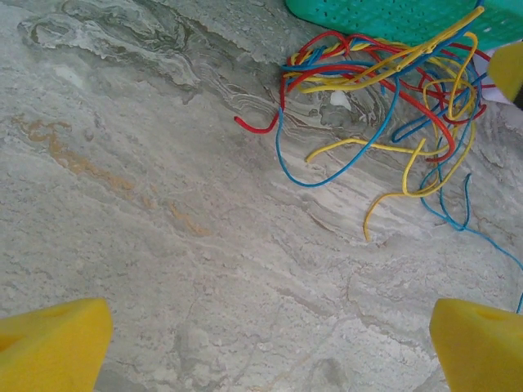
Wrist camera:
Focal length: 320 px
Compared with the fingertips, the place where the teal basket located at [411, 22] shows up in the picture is higher.
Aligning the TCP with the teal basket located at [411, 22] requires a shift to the right.
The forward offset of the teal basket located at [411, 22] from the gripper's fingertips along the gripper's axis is 9.4 in.
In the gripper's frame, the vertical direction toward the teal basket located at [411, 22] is up.
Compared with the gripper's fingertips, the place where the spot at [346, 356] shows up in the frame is lower.
